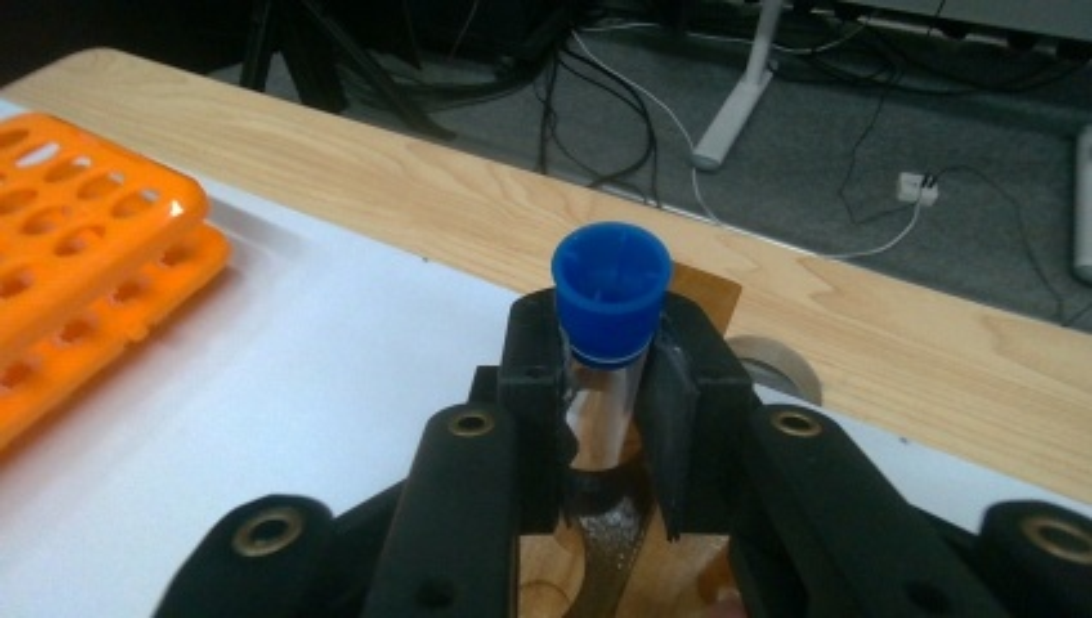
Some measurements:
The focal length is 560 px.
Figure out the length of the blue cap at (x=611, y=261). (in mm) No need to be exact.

18 millimeters

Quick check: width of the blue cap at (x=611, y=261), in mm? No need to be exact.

12 millimeters

